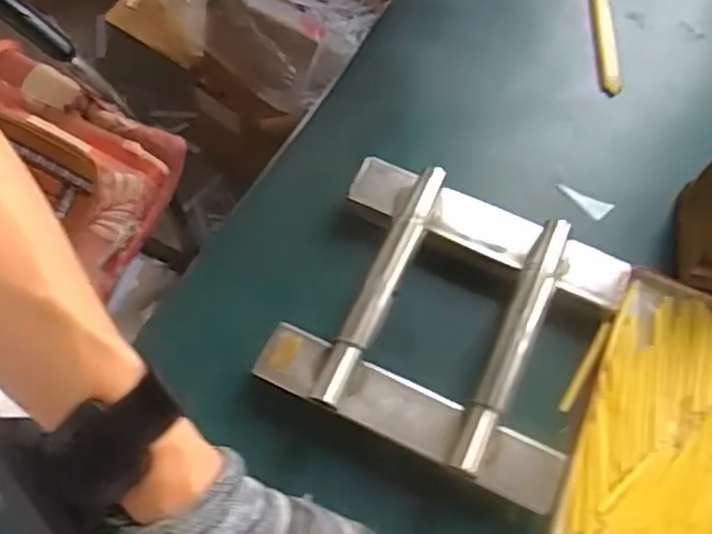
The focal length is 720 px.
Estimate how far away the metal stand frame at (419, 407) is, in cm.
47.5
